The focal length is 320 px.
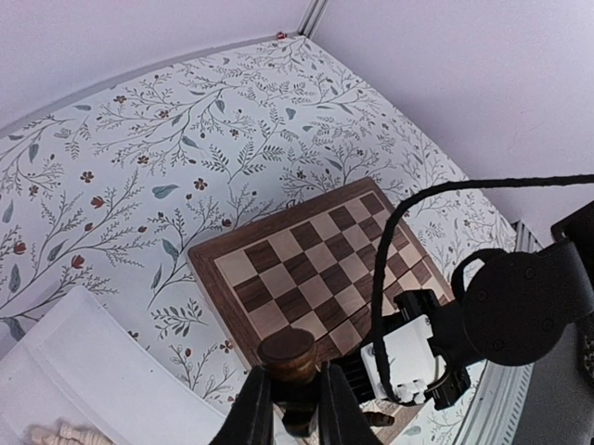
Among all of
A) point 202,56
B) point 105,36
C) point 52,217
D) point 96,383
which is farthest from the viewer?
point 202,56

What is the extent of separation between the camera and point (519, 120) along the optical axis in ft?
1.76

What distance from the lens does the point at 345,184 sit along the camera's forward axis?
0.47 meters

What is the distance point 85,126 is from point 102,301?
24.1 cm

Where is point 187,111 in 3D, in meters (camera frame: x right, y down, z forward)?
(-0.155, -0.155, 0.427)

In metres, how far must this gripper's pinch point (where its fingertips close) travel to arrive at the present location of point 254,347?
0.20

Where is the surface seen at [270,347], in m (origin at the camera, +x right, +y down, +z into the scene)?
(-0.007, 0.037, 0.084)

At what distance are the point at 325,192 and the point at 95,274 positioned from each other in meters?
0.31

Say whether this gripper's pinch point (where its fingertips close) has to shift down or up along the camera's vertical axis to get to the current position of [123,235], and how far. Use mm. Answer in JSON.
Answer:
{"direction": "up", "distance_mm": 34}

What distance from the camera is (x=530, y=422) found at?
358 mm

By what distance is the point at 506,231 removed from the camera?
1.948ft

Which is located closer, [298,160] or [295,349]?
[295,349]

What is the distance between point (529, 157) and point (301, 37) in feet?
1.97

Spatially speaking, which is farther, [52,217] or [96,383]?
[52,217]

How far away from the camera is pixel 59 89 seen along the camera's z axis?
35.1 cm

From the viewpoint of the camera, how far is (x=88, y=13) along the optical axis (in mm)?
300

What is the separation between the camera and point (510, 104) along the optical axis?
534 millimetres

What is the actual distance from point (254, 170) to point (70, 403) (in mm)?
349

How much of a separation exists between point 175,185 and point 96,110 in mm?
177

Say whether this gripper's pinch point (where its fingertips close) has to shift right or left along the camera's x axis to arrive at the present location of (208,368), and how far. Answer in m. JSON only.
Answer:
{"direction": "left", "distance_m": 0.082}

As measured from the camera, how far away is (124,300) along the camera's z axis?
273 millimetres

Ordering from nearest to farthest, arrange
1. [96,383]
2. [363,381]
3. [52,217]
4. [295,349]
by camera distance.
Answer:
[295,349] < [363,381] < [96,383] < [52,217]

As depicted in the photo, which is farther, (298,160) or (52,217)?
(298,160)

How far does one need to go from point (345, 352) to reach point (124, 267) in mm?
243

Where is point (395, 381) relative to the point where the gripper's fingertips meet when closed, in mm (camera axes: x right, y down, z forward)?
(69, 61, 97)

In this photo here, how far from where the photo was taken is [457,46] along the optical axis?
0.54 m

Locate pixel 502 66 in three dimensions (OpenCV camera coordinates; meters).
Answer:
(0.429, -0.313, 0.503)
